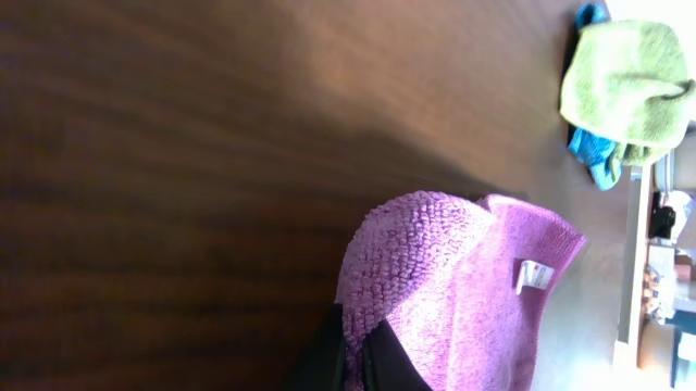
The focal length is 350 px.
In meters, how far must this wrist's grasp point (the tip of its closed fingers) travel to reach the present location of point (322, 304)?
0.030

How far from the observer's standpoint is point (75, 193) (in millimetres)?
72

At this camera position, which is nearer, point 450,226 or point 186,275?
point 186,275

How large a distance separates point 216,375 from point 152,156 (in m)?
0.062

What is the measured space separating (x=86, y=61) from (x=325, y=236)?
8.0 centimetres

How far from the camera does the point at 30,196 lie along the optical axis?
0.067 m

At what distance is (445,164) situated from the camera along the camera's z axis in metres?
0.178

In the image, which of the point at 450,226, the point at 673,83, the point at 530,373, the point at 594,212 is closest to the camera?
the point at 450,226

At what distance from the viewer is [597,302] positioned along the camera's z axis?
1.795ft

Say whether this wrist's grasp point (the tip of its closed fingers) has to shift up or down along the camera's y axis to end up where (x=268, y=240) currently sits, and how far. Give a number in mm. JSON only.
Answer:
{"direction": "up", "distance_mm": 20}

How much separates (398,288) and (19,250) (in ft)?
0.273

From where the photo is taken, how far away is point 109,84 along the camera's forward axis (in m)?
0.075

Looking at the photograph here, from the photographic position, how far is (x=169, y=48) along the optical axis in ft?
0.272

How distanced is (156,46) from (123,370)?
76 mm

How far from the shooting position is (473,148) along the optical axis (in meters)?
0.200

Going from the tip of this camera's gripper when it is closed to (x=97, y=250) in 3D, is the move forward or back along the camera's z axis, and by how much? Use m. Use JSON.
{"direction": "back", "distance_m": 0.020}

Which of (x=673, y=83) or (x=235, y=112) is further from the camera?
(x=673, y=83)

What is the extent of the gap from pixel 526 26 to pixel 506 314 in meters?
0.197

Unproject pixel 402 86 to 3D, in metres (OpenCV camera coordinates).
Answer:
(0.022, -0.046, 0.149)

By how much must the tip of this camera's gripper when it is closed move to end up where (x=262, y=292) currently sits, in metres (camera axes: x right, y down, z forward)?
(-0.026, -0.005, 0.011)

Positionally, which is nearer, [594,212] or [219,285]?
[219,285]

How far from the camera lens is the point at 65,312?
72mm

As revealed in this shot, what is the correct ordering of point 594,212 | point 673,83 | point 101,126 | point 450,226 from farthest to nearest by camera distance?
point 594,212 > point 673,83 > point 450,226 > point 101,126

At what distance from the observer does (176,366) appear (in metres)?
0.089

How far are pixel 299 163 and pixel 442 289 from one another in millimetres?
95

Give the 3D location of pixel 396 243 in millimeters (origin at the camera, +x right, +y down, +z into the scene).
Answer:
(13, 14, 104)

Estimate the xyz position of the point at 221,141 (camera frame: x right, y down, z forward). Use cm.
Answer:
(-3.5, -1.5, 9.4)
